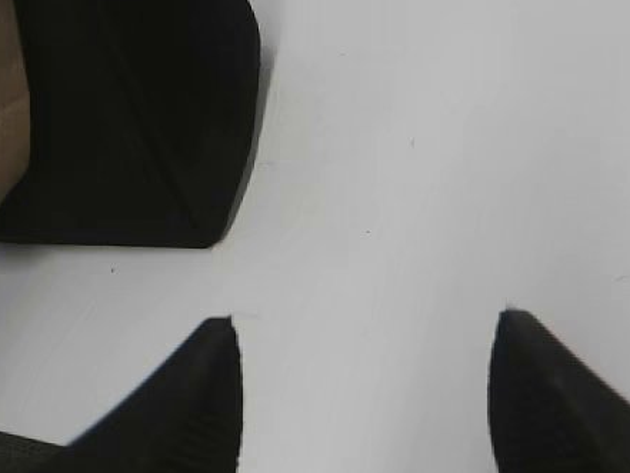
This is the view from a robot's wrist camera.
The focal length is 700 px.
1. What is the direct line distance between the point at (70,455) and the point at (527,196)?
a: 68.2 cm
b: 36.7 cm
b
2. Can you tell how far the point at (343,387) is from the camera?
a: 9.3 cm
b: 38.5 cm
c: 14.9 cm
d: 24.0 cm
b
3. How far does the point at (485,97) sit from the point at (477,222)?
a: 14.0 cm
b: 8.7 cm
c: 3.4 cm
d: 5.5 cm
b
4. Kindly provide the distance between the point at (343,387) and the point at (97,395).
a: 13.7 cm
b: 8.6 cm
a
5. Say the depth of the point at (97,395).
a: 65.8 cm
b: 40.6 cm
b
